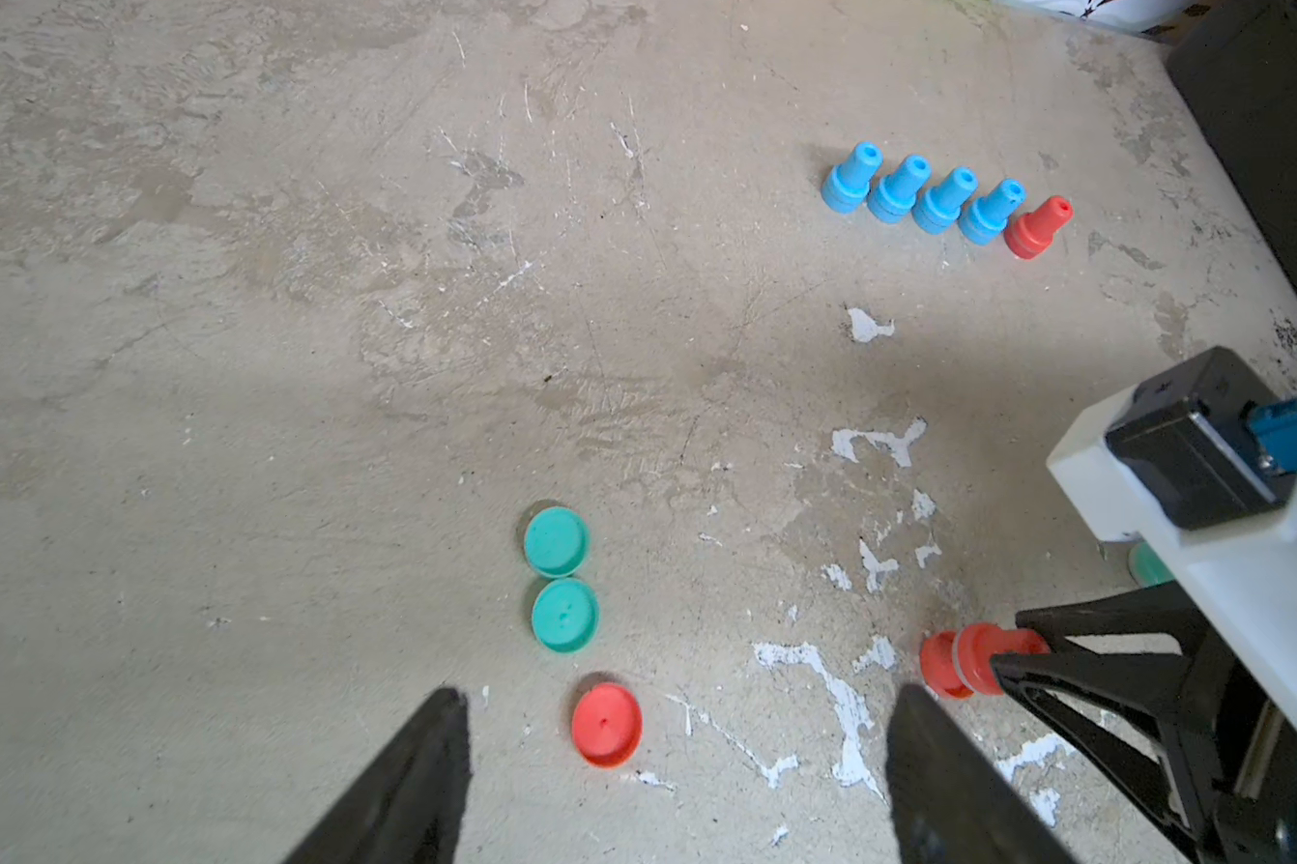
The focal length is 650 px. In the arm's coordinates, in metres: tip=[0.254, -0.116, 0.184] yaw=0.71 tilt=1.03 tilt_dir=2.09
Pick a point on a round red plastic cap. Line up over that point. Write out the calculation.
Round red plastic cap: pixel (607, 718)
Spot straight below the gripper: (543, 747)
Error right in the image ≈ 0.023 m
Error up in the image ≈ 0.010 m
Image right, in the arm's axes = (cos(yaw), sin(yaw)) = (cos(0.71), sin(0.71)) = (0.758, 0.652)
Image up, in the arm's axes = (-sin(yaw), cos(yaw)) = (-0.652, 0.758)
Move = error right · image right + error up · image up = 0.023 · (0.758, 0.652) + 0.010 · (-0.652, 0.758) = (0.011, 0.023) m
Goal = tip + move = (0.254, -0.116) + (0.011, 0.023) = (0.265, -0.093) m
Distance to move = √(0.011² + 0.023²) = 0.025 m
Lined up already (within 0.02 m)? 0.025 ≥ 0.02, so no
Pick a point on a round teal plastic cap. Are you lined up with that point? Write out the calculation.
Round teal plastic cap: pixel (568, 601)
Spot straight below the gripper: (543, 747)
Error right in the image ≈ 0.004 m
Error up in the image ≈ 0.048 m
Image right, in the arm's axes = (cos(yaw), sin(yaw)) = (cos(0.71), sin(0.71)) = (0.758, 0.652)
Image up, in the arm's axes = (-sin(yaw), cos(yaw)) = (-0.652, 0.758)
Move = error right · image right + error up · image up = 0.004 · (0.758, 0.652) + 0.048 · (-0.652, 0.758) = (-0.028, 0.039) m
Goal = tip + move = (0.254, -0.116) + (-0.028, 0.039) = (0.226, -0.077) m
Distance to move = √((-0.028)² + 0.039²) = 0.048 m
Lined up (within 0.02 m)? 0.048 ≥ 0.02, so no
